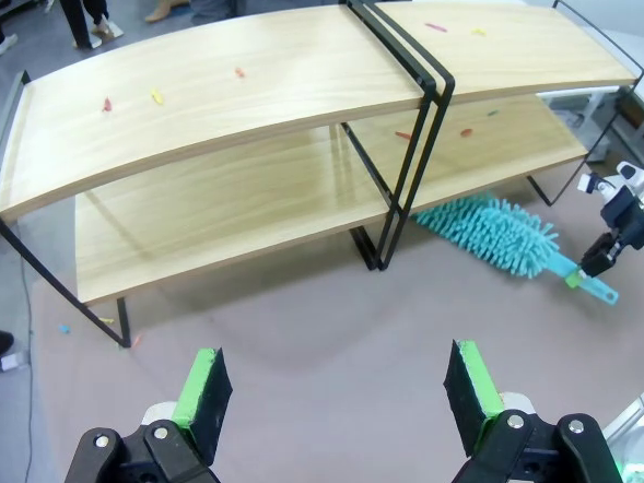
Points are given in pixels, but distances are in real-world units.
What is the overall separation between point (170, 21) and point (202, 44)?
245.4 cm

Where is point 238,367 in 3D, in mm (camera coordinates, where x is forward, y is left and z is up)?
(539, 119, -180)

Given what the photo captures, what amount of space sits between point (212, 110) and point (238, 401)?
38.8 cm

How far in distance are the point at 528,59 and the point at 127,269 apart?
54.4 cm

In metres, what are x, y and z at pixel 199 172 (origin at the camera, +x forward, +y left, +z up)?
(0.518, 0.167, 0.095)

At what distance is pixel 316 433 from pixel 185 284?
302 millimetres

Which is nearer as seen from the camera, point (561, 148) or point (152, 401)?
point (152, 401)

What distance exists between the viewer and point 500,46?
1.331 ft

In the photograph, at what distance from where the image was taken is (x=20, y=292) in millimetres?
1328

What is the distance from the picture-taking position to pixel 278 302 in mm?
593

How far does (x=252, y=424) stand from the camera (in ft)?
1.64

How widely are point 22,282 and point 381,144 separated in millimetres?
1612

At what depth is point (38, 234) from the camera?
1.43 m

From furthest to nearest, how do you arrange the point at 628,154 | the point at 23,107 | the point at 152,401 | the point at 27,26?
the point at 27,26 → the point at 628,154 → the point at 152,401 → the point at 23,107

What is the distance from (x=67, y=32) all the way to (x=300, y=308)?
3145mm

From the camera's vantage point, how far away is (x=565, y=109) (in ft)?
4.91

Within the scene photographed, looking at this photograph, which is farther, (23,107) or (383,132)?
(383,132)

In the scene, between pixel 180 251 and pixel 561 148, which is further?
pixel 561 148

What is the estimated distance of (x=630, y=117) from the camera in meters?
2.07

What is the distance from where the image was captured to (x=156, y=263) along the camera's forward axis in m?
0.44

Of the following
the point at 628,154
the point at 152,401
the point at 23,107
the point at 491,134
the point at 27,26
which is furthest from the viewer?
the point at 27,26

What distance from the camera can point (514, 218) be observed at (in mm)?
600

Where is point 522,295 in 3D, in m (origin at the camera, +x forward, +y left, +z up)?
(0.614, -0.341, -0.091)
